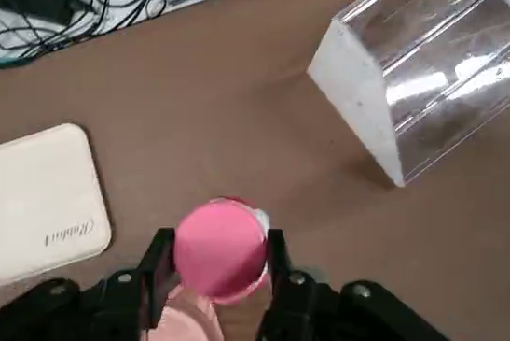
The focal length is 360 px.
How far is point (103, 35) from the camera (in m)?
0.634
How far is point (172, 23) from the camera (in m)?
0.631
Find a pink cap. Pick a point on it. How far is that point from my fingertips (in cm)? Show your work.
Where the fingertips would meet: pixel (222, 247), depth ≈ 15.6 cm
Pink cap: pixel (219, 249), depth ≈ 14.0 cm
Ahead = object depth - fingertip depth = 14.0 - 15.6 = -1.6 cm
Right of the fingertips ≈ 0.0 cm
Down from the fingertips ≈ -0.4 cm
Total distance = √(ahead² + right² + down²) = √((-1.6)² + 0.0² + (-0.4)²) = 1.6 cm
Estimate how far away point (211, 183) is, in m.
0.593
